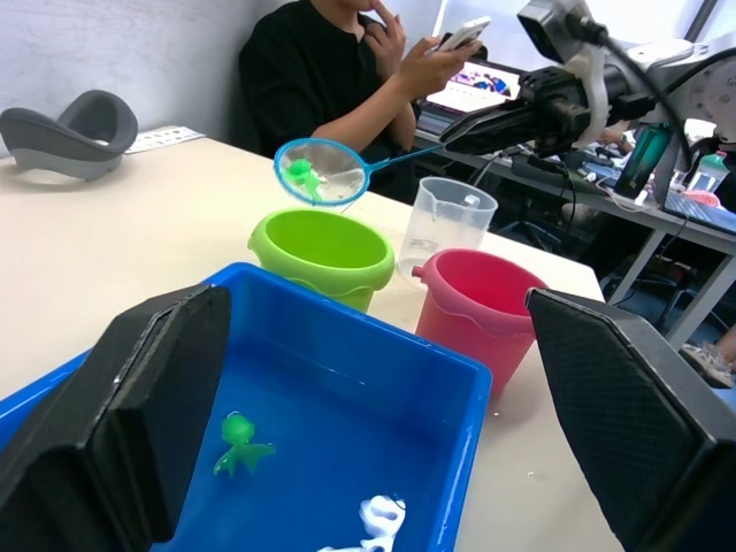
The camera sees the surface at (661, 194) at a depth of 125.0 cm.
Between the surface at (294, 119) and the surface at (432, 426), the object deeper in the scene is the surface at (294, 119).
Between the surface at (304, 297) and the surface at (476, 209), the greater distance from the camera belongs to the surface at (476, 209).
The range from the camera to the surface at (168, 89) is 82.1 cm.
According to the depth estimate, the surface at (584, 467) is 7.7 cm from the camera.
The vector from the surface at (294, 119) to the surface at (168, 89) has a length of 23.5 cm.
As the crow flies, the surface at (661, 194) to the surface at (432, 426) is 126.5 cm.
